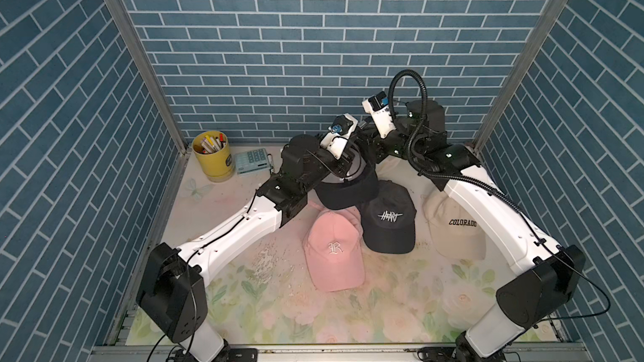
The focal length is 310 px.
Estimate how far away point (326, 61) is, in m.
0.988
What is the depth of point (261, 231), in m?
0.544
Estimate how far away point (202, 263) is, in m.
0.454
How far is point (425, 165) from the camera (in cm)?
56.8
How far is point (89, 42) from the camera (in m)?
0.770
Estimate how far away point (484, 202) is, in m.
0.504
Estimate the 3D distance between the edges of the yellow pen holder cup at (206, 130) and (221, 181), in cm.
18.3
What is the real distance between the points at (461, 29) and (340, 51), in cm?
35.9
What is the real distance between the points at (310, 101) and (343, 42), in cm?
24.3
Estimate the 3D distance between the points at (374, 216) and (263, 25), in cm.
66.5
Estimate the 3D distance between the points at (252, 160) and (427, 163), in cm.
74.4
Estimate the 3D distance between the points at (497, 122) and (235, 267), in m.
1.052
